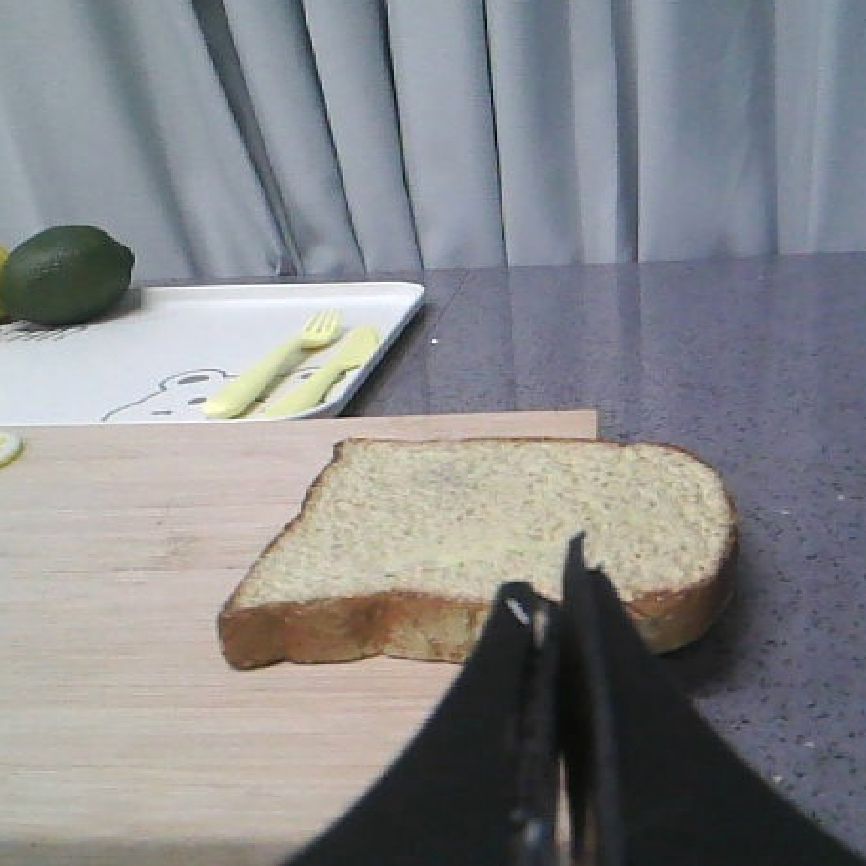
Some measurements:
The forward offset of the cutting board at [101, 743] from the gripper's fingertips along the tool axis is 8.9 centimetres.
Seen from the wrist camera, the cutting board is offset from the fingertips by 11.1 centimetres left.
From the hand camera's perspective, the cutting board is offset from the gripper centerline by 9.2 centimetres down.
